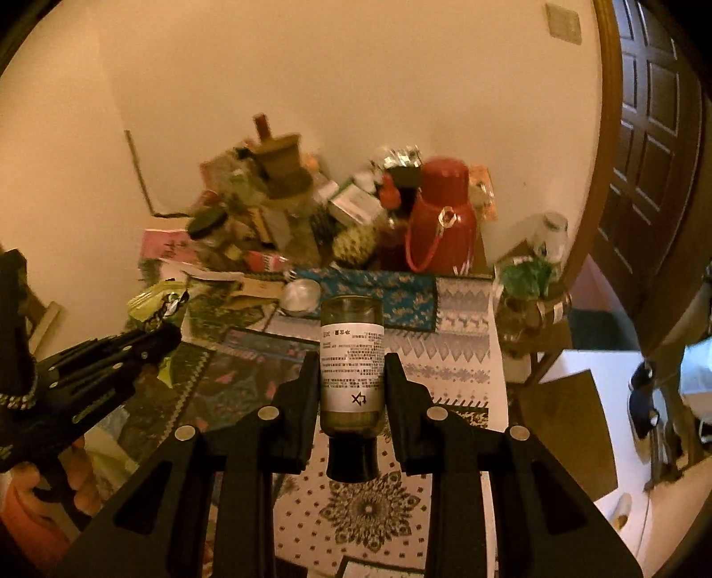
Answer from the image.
Compare the red flask with the round metal tin: which one is closer to the camera? -> The red flask is the nearer one.
What does the round metal tin measure across? -> Around 6.5 centimetres across.
